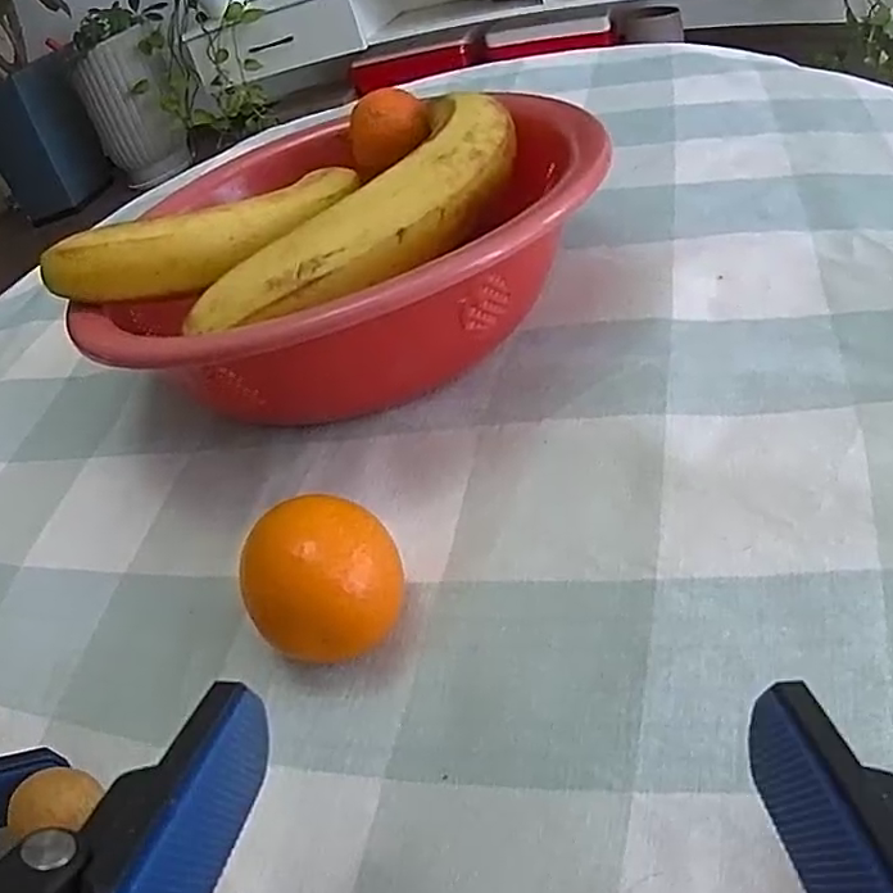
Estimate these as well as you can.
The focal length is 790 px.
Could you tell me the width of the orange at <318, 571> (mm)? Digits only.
38
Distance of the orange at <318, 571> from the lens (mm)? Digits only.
167
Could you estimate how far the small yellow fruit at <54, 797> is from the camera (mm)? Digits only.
147
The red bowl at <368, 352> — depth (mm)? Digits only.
208
